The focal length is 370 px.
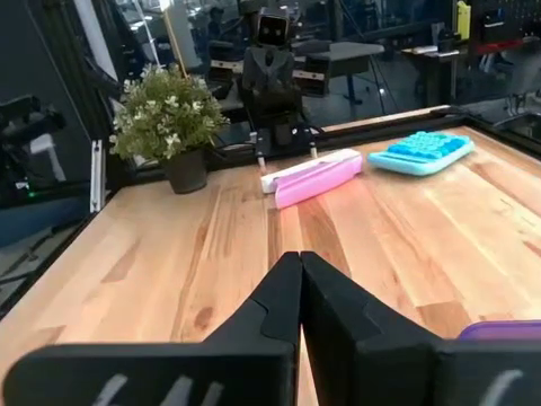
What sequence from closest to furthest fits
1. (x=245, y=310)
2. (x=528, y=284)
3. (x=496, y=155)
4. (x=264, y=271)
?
(x=245, y=310) → (x=528, y=284) → (x=264, y=271) → (x=496, y=155)

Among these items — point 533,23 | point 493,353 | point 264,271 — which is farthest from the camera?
point 533,23

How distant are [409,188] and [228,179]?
327 millimetres

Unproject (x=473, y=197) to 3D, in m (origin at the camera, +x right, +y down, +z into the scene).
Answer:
(0.262, -0.006, 0.467)

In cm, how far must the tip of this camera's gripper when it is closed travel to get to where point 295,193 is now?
43.4

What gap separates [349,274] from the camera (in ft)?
1.234

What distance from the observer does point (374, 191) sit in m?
0.534

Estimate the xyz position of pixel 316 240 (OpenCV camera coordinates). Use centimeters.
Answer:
(5.6, 4.6, 44.5)

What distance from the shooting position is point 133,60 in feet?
11.395

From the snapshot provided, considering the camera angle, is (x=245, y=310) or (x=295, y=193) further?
(x=295, y=193)

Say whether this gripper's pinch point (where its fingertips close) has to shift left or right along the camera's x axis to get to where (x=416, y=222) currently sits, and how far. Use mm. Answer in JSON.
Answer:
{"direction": "right", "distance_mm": 166}

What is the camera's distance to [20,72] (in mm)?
2640

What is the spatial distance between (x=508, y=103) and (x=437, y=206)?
3335 millimetres

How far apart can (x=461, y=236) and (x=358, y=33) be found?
3402mm

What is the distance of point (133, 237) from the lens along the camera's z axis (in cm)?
54.0

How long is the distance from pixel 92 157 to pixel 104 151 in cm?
2.4

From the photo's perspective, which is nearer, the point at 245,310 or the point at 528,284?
the point at 245,310

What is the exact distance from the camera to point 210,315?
14.07 inches

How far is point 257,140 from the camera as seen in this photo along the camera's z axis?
0.756 m

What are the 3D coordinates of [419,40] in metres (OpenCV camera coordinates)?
(1.378, -1.504, 3.337)

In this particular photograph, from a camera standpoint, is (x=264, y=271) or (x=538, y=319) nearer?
(x=538, y=319)

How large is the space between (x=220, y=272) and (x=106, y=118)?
1.495 feet

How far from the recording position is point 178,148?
1.936 feet

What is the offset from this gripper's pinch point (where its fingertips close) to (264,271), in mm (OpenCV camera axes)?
(-17, 58, 298)

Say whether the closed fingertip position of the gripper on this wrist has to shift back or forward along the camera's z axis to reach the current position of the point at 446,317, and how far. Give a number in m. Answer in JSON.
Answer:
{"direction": "forward", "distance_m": 0.194}

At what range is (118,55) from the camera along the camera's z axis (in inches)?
133.73

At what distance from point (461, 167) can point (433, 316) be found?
1.059 feet
